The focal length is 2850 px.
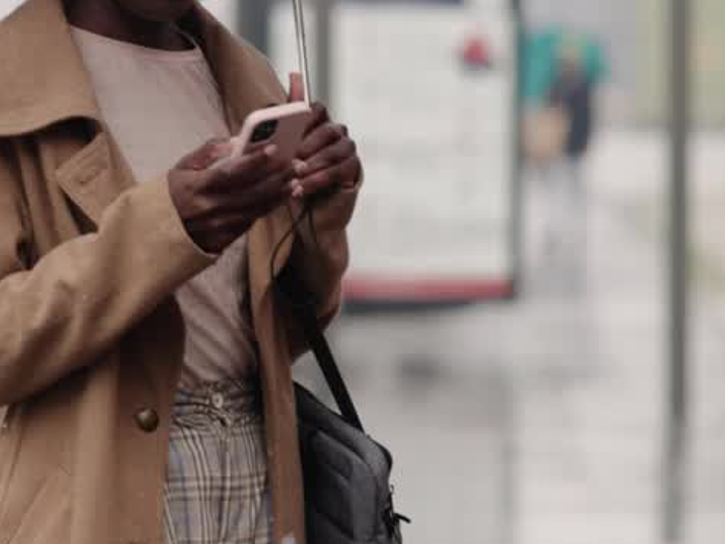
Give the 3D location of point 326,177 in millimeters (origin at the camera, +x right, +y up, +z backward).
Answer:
(-34, 90, -2705)

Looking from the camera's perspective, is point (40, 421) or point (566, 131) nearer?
point (40, 421)

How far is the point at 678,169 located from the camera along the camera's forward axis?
10833 mm

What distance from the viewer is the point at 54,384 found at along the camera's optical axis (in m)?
2.90

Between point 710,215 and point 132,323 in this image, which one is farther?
point 710,215

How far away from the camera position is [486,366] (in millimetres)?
13607

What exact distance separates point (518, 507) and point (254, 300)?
6.31 metres

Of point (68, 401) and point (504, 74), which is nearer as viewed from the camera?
point (68, 401)

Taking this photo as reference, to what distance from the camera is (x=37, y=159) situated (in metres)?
2.91

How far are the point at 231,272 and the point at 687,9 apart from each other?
797 cm

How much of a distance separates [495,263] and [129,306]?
11209 millimetres

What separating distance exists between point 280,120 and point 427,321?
13619mm

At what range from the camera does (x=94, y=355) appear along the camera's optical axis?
9.18 feet

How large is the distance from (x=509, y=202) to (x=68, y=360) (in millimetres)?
11227

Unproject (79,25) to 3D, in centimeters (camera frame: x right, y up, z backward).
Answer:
(-30, 26, -300)

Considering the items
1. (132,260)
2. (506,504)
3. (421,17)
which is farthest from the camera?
(421,17)

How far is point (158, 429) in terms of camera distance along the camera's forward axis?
288cm

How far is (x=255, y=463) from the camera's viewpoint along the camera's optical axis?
118 inches

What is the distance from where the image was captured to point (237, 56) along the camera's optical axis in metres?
3.08

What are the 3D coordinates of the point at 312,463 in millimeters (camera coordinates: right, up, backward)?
(-54, -206, -3083)

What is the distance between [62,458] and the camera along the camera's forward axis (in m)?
2.90

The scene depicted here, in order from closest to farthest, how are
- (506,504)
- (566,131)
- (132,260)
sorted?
(132,260) < (506,504) < (566,131)

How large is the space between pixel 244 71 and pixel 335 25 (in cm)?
1082
